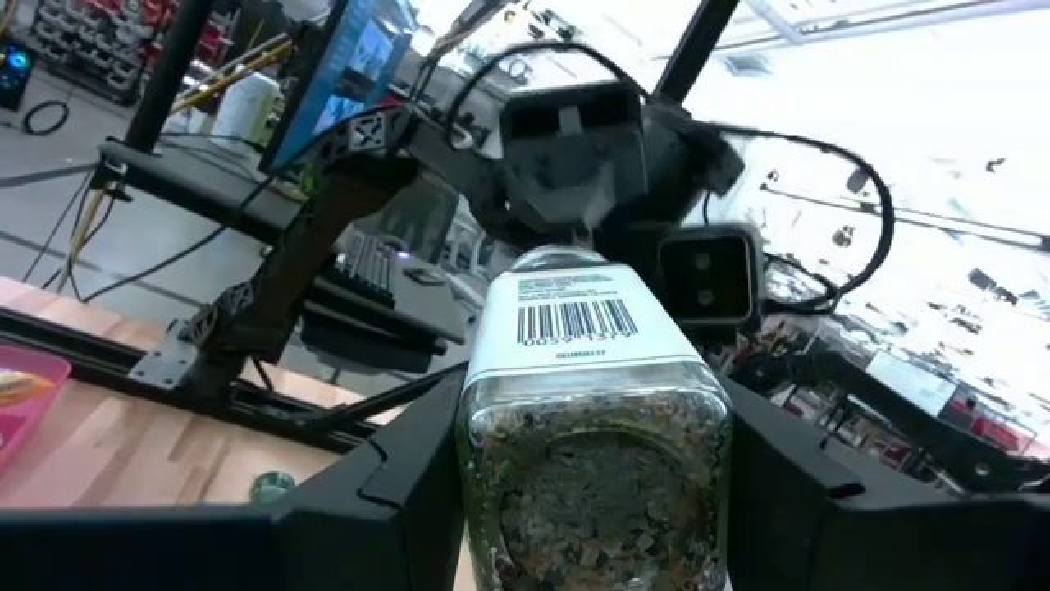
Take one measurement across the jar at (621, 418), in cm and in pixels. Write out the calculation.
Real size ~ 4.2 cm
Opposite edges: (458, 418), (730, 418)
Size in the image = 730 - 458 = 272 px
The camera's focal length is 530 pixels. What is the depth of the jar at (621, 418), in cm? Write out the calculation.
Depth = focal length * real size / size in the image = 530 * 4.2 / 272 = 8.2 cm
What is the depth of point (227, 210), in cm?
104.1
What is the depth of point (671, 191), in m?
0.306
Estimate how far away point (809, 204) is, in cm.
493.5
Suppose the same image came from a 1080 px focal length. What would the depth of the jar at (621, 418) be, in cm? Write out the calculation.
Depth = focal length * real size / size in the image = 1080 * 4.2 / 272 = 16.7 cm
